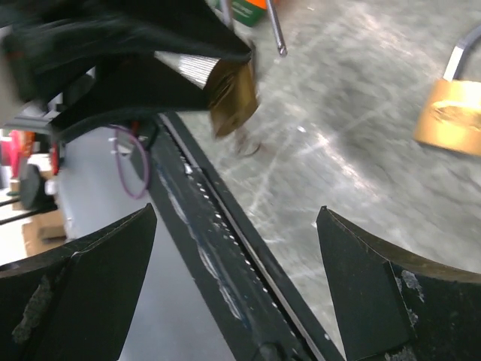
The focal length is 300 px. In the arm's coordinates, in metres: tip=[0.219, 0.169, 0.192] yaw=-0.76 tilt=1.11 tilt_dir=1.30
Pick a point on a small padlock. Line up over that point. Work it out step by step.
Small padlock: pixel (229, 88)
Going straight down, the gripper lands at: (373, 203)
Error right in the image ~ -0.039 m
Error up in the image ~ 0.083 m
Image right, in the arm's axes = (cos(yaw), sin(yaw)) = (cos(-0.76), sin(-0.76)) = (0.725, -0.689)
Image up, in the arm's axes = (-sin(yaw), cos(yaw)) = (0.689, 0.725)
Move = error right * image right + error up * image up = -0.039 * (0.725, -0.689) + 0.083 * (0.689, 0.725) = (0.029, 0.087) m
New position = tip + move = (0.219, 0.169) + (0.029, 0.087) = (0.248, 0.256) m
Length of the move = sqrt(0.029**2 + 0.087**2) = 0.092 m
Already lined up (within 0.02 m)? 0.092 >= 0.02, so no
